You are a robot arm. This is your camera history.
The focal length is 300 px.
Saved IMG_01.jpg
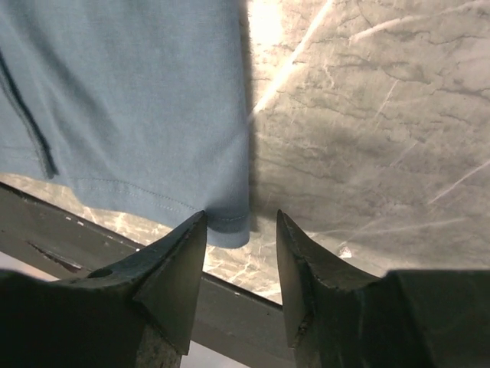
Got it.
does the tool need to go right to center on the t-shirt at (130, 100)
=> No
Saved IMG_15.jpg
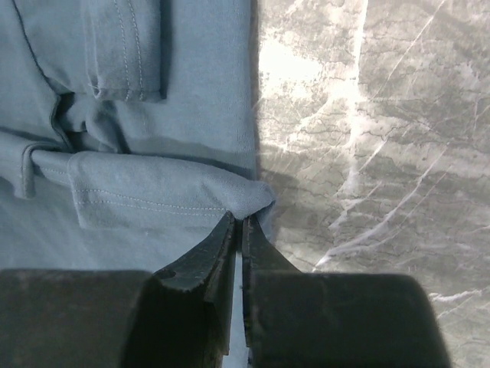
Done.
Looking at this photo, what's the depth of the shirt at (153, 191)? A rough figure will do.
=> 6 inches
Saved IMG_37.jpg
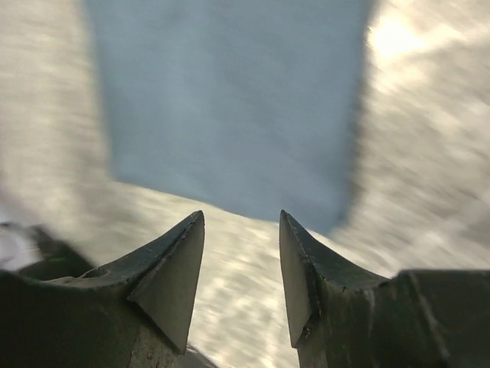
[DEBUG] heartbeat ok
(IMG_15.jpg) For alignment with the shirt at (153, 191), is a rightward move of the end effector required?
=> No
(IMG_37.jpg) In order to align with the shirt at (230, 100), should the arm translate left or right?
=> Left
